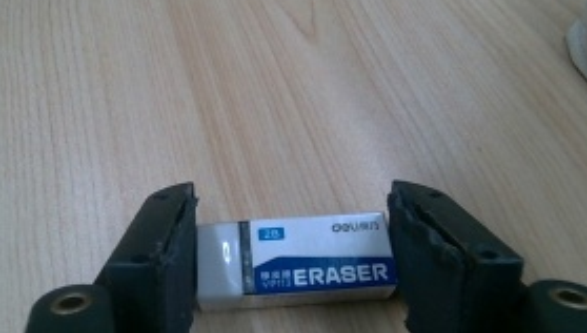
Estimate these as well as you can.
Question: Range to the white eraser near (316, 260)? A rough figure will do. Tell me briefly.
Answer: The camera is separated from the white eraser near (316, 260) by 10 centimeters.

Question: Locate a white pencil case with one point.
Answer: I can't find the white pencil case in this picture.

